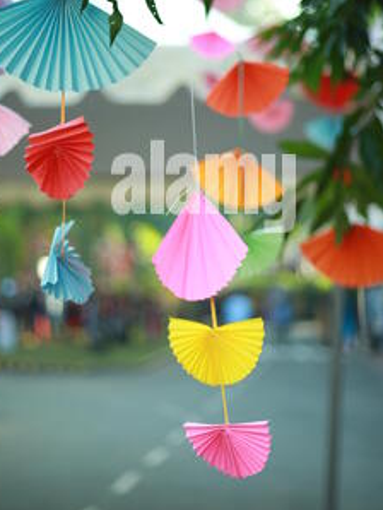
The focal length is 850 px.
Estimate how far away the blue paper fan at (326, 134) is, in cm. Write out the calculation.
Opposite edges: (304, 129), (341, 129)
Real size ≈ 13.2 cm
Size in pixels = 341 − 304 = 37 px
Distance = focal length × real size ÷ size in pixels = 850 × 13.2 ÷ 37 = 303.2 cm
